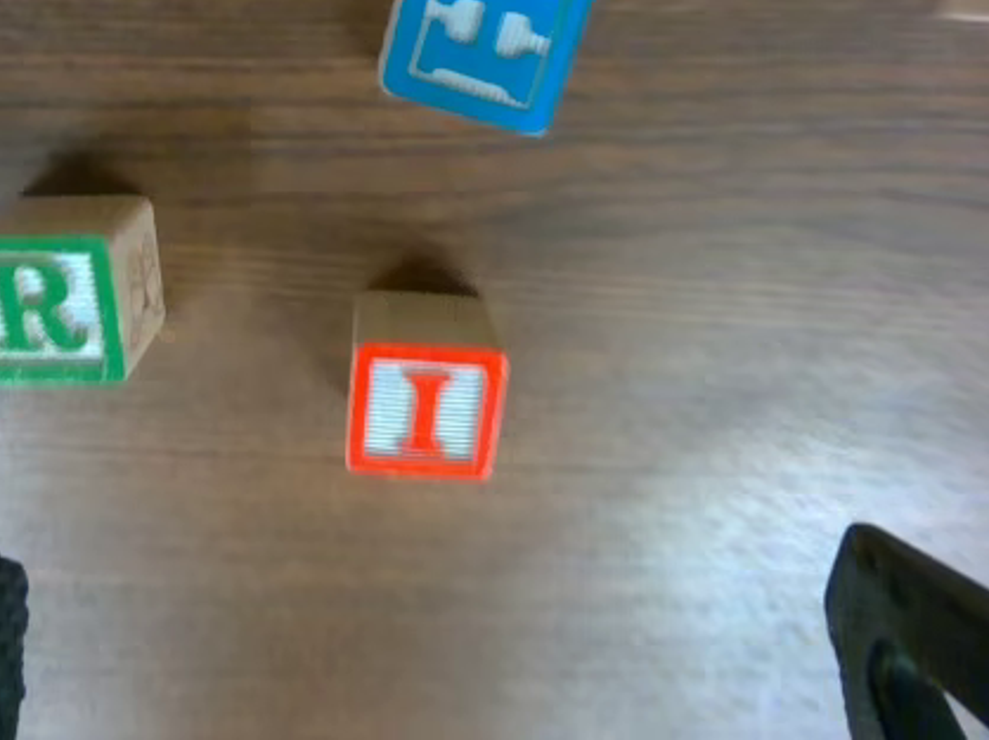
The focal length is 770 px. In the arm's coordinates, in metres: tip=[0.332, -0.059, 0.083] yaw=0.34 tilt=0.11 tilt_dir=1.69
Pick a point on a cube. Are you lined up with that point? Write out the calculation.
Cube: pixel (431, 360)
Spot straight below the gripper: (390, 385)
Gap right in the image ≈ 0.007 m
Gap up in the image ≈ 0.005 m
Image right, in the arm's axes = (cos(yaw), sin(yaw)) = (cos(0.34), sin(0.34)) = (0.943, 0.333)
Image up, in the arm's axes = (-sin(yaw), cos(yaw)) = (-0.333, 0.943)
Move = gap right × image right + gap up × image up = 0.007 × (0.943, 0.333) + 0.005 × (-0.333, 0.943) = (0.005, 0.007) m
Goal = tip + move = (0.332, -0.059) + (0.005, 0.007) = (0.337, -0.052) m
Length of the move = √(0.005² + 0.007²) = 0.009 m
Lined up (within 0.02 m)? 0.009 < 0.02, so yes
